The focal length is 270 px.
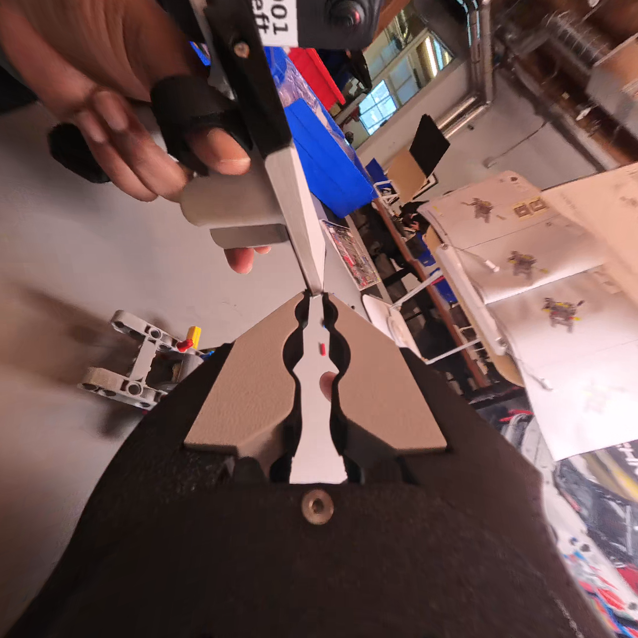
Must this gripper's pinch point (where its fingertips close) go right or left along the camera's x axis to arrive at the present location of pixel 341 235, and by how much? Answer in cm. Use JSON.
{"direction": "right", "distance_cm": 5.2}

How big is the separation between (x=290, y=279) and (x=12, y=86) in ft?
0.79

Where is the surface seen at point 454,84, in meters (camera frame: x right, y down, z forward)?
(2.148, -3.718, 4.246)

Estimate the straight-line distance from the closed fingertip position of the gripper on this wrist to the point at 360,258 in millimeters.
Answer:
523

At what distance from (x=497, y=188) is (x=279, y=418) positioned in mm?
632

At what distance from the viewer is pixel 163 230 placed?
210 millimetres

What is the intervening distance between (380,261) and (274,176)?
3.20 m

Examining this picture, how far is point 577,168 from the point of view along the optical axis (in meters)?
3.41

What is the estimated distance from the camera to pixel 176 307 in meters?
0.19

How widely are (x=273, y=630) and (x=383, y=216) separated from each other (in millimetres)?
2009

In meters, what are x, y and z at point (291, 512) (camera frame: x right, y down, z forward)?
(-0.005, 0.035, 0.049)

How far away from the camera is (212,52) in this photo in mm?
116

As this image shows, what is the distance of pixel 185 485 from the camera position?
0.183 feet

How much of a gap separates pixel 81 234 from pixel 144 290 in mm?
44

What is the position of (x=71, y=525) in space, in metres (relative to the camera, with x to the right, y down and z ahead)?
(-0.096, 0.081, 0.104)

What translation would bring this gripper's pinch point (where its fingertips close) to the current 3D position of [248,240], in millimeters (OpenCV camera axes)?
(-43, -34, 11)

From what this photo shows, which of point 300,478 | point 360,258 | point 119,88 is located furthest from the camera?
point 360,258

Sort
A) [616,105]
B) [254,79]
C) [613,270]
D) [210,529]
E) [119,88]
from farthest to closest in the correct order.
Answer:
[616,105] > [613,270] > [119,88] > [254,79] > [210,529]

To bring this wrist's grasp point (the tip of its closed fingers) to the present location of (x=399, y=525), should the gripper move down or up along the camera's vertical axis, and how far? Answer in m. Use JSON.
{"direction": "down", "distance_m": 0.051}

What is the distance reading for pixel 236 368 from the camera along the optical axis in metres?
0.09

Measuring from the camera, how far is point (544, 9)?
295.4 cm

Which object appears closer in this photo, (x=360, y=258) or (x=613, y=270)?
(x=613, y=270)

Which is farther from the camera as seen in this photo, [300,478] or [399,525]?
[300,478]

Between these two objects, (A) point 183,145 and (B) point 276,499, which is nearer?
(B) point 276,499

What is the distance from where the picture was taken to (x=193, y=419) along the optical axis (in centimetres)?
7.0

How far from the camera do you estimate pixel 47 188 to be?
15.7 centimetres

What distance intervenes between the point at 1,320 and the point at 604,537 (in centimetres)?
69.4
